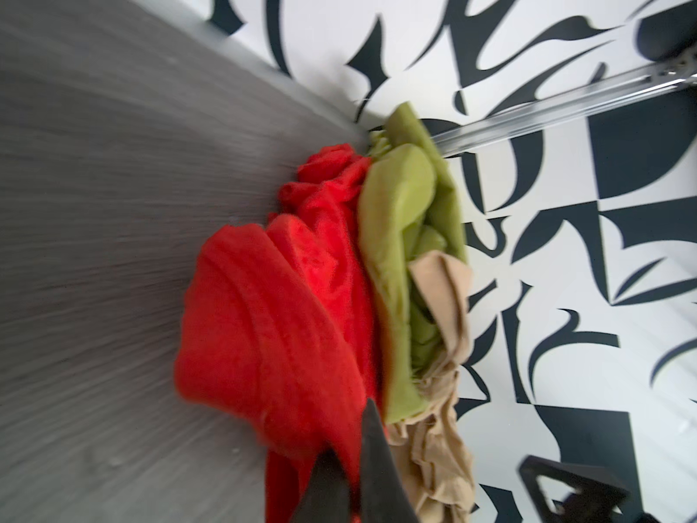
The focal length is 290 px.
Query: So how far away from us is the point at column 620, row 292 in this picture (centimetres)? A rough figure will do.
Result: 47
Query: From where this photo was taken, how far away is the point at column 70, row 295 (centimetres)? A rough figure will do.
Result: 11
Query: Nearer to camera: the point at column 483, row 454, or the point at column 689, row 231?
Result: point at column 689, row 231
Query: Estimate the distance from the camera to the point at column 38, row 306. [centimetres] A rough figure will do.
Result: 10
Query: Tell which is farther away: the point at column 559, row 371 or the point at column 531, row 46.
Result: point at column 559, row 371
